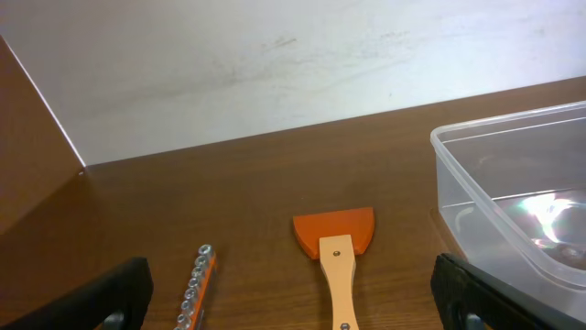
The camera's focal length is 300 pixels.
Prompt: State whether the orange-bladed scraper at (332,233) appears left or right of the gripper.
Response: The answer is right.

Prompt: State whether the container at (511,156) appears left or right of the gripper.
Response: The answer is right.

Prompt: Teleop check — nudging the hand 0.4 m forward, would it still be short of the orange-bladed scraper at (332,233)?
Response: no

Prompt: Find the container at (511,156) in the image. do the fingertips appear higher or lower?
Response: The fingertips are lower in the image.

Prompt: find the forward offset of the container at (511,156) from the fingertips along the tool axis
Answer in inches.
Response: That'd be 8.1 in.

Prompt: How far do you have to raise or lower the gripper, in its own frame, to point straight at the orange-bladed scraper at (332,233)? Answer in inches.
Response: Shift 5.5 in down.

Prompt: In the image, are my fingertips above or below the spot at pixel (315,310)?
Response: In the image, the fingertips are above the spot at pixel (315,310).

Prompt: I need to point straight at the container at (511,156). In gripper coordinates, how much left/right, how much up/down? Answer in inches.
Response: Move 8.8 in right and 2.1 in down.

